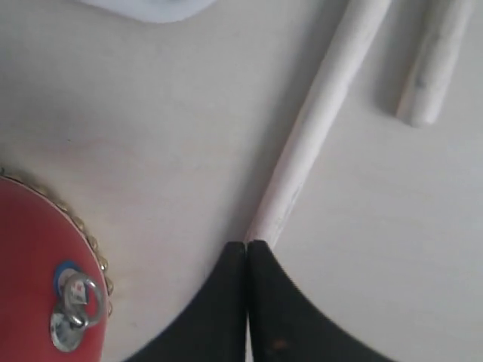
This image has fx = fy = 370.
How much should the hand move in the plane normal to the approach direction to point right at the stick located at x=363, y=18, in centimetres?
right: 4.7; up: 7.7
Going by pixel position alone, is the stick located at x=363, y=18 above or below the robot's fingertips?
above
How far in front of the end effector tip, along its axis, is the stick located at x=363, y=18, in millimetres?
58
